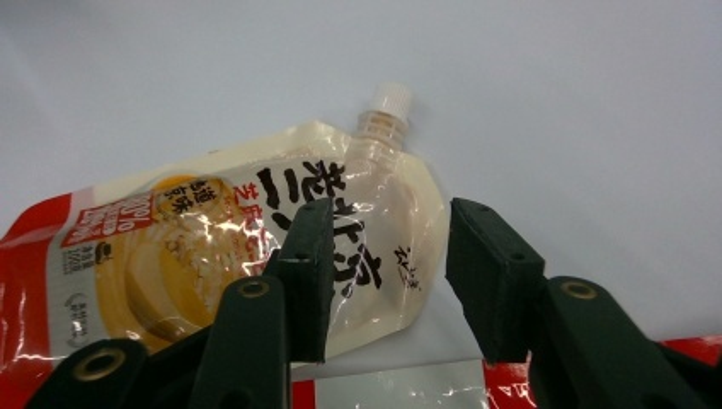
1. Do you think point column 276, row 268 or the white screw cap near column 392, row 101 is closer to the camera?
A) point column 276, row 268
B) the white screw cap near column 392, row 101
A)
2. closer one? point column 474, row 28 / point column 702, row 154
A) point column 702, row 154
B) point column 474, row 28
A)
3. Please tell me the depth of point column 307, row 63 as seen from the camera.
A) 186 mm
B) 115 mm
A)
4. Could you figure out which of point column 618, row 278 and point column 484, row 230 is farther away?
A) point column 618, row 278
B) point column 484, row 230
A)
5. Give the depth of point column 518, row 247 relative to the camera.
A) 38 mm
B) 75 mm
B)
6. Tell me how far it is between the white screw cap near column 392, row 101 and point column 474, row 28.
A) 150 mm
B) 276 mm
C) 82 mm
C)
